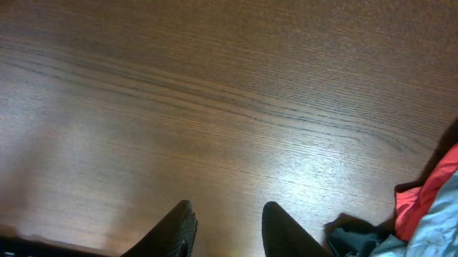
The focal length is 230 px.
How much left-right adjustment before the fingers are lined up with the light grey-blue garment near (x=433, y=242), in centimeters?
right 23.5 cm
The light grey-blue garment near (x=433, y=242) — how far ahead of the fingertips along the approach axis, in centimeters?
11.6 cm
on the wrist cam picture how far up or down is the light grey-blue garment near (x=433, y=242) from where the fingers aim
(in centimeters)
down 15.8 cm
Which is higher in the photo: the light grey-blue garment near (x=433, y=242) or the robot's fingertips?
the robot's fingertips
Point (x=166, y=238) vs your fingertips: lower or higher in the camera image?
lower
